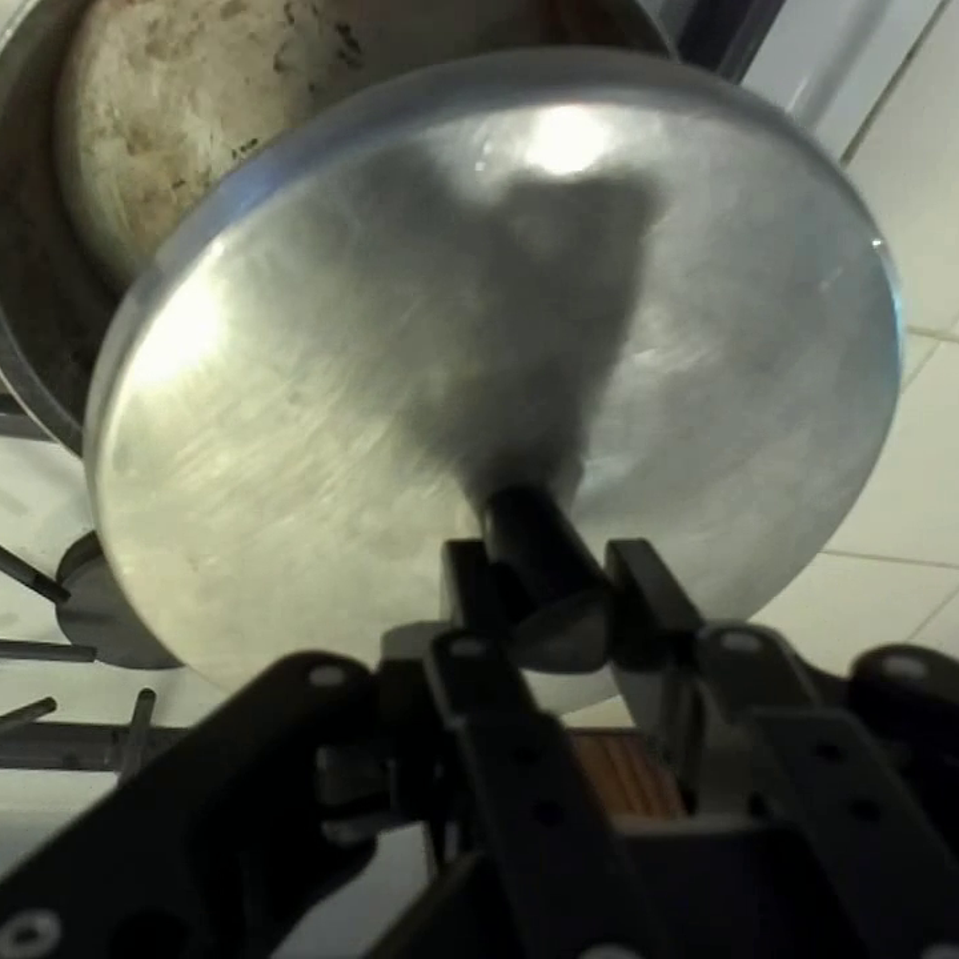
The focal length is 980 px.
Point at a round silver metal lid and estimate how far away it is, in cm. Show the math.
Pixel: (532, 281)
Edges: (89, 408), (896, 297)
Size in the image = sqrt((896 - 89)^2 + (408 - 297)^2) = 815 px
True size ≈ 14.1 cm
Distance from the camera = focal length * true size / size in the image = 980 * 14.1 / 815 = 17.0 cm
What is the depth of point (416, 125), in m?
0.14
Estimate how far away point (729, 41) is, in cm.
27.9
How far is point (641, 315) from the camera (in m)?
0.16
